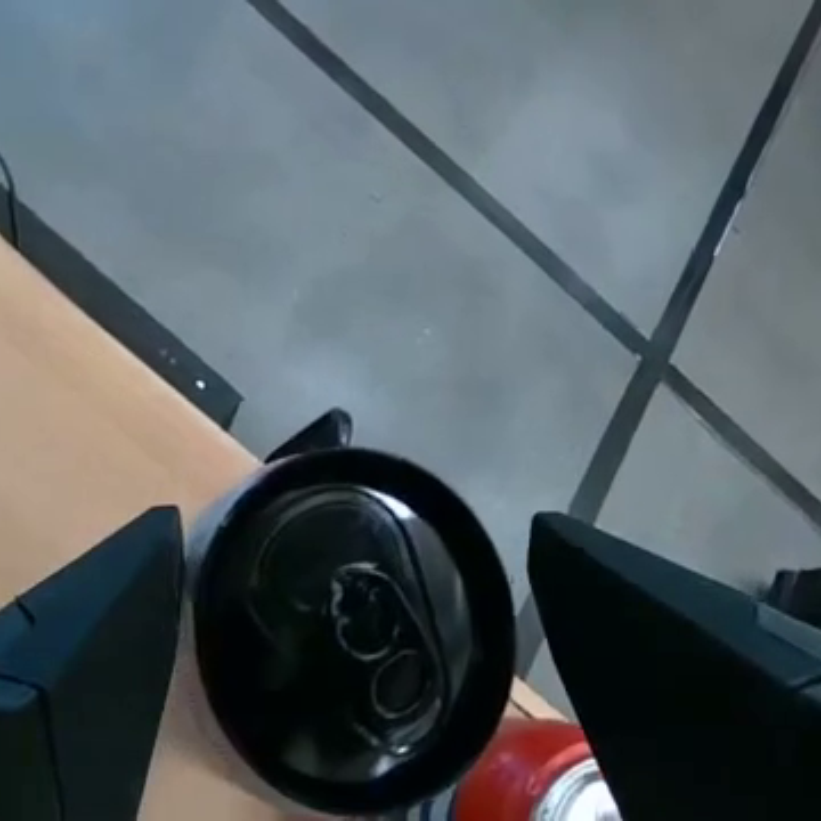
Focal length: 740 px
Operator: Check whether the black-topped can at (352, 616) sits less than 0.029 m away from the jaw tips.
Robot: yes
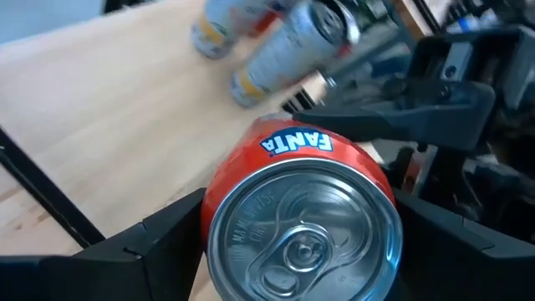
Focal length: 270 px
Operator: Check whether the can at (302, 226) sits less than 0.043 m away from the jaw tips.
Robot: yes
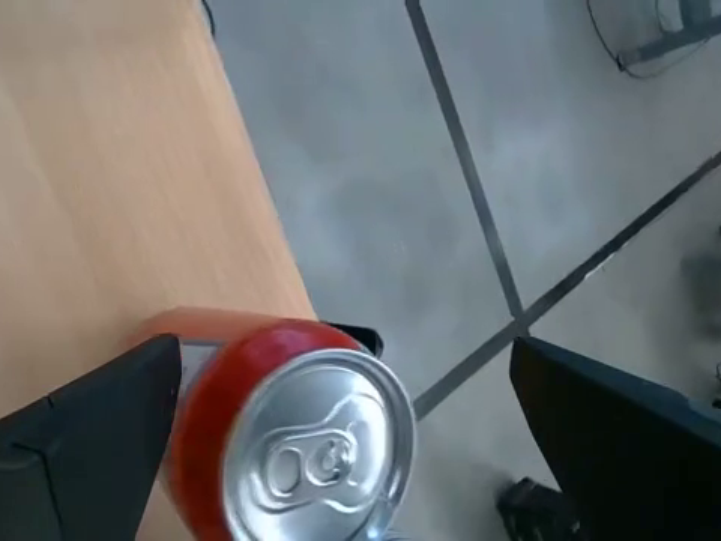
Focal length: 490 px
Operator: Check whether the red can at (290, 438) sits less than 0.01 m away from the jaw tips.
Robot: no
